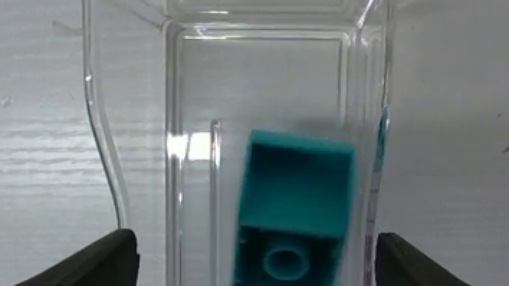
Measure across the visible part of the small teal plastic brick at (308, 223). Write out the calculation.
Real span ~ 3.3 cm
Edges: (239, 214), (347, 229)
Span in pixels = sqrt((347 - 239)**2 + (229 - 214)**2) = 109 px
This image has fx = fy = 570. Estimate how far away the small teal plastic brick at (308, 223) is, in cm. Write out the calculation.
Distance = focal length * real span / span in pixels = 570 * 3.3 / 109 = 17.3 cm
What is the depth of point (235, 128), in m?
0.211
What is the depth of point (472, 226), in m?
0.208
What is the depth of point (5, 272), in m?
0.224
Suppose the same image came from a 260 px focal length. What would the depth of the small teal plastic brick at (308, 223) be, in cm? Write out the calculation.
Distance = focal length * real span / span in pixels = 260 * 3.3 / 109 = 7.9 cm
